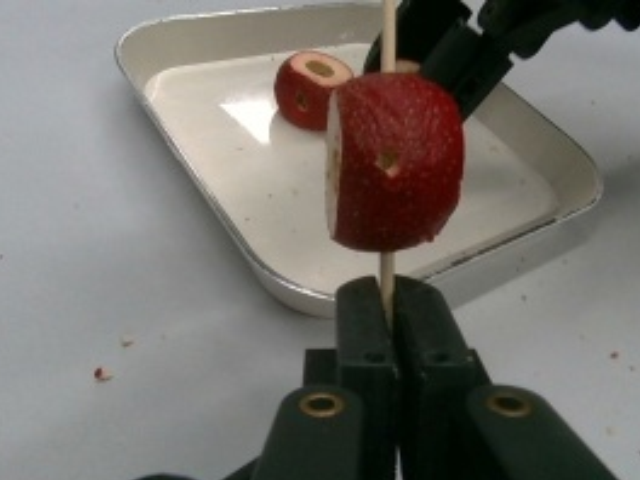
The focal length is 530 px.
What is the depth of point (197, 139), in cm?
19.1
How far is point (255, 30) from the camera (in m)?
0.228
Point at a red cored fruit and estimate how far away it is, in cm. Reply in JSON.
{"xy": [396, 139], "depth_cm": 7.9}
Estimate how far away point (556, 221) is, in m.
0.179
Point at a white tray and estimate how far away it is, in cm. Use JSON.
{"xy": [200, 61], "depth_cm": 22.1}
